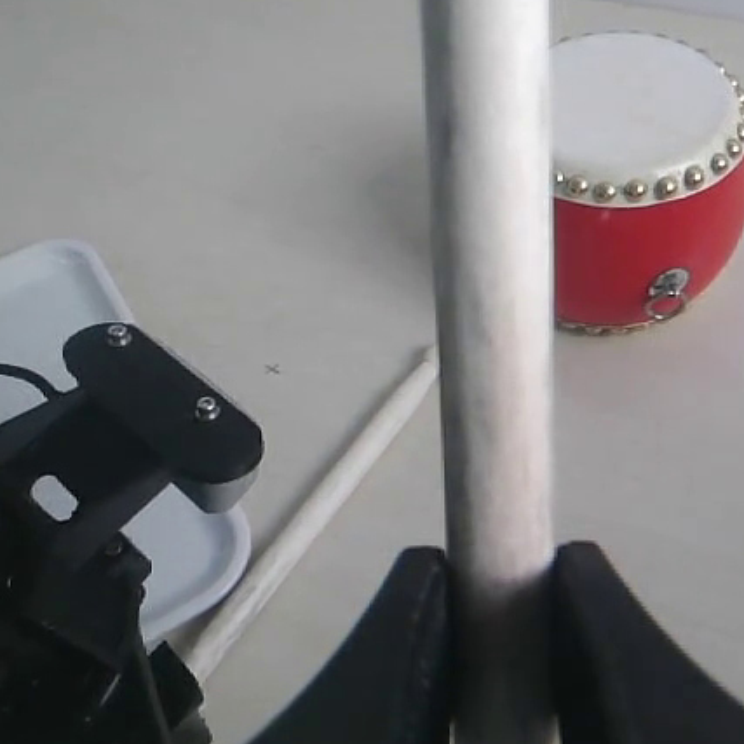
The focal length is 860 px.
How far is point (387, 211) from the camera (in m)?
0.515
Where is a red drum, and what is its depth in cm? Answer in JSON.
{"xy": [652, 119], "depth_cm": 38.7}
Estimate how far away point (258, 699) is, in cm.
34.7
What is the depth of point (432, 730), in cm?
9.1
